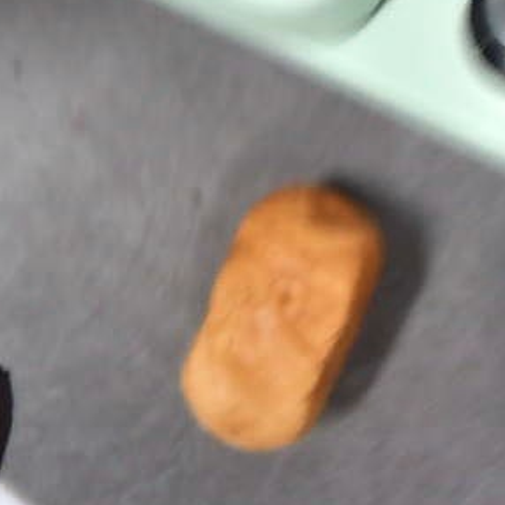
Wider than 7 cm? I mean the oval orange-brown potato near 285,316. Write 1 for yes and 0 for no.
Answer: 0
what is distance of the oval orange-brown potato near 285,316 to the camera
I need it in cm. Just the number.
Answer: 25.6
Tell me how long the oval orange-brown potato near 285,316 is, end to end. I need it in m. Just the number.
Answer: 0.094
